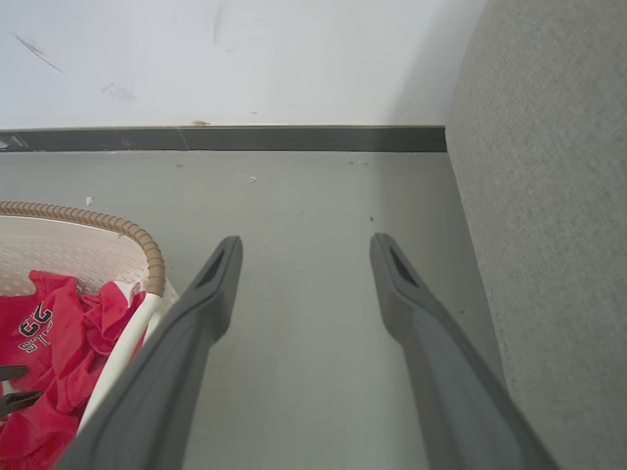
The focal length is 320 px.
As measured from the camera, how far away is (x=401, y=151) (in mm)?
464

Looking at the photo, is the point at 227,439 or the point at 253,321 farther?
the point at 253,321

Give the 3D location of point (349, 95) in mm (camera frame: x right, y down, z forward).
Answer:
(43, -171, 401)

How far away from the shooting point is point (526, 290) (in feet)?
0.621

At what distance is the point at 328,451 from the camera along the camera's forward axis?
281 mm

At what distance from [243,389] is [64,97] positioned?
448 millimetres

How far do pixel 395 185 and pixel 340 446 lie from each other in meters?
0.309

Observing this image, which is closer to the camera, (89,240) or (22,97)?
(89,240)

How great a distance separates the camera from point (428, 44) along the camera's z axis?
345 millimetres

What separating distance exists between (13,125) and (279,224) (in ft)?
1.473

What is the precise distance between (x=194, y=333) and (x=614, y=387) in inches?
6.24

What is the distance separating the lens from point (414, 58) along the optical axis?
1.176 feet

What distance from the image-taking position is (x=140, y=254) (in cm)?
24.3

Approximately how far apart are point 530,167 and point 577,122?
36 millimetres

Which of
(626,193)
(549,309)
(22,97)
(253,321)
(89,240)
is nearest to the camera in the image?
(626,193)

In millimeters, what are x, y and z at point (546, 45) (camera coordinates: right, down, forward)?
(124, -101, 177)

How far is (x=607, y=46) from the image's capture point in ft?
0.458

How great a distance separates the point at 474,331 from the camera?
33.4 cm

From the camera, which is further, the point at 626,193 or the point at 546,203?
the point at 546,203

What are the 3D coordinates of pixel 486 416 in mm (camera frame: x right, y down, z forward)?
(30, 31, 57)

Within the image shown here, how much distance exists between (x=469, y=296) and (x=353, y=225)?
0.149m

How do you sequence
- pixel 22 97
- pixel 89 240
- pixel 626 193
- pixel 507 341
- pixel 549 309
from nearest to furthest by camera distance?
pixel 626 193 → pixel 549 309 → pixel 507 341 → pixel 89 240 → pixel 22 97

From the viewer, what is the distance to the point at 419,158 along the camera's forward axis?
462 mm
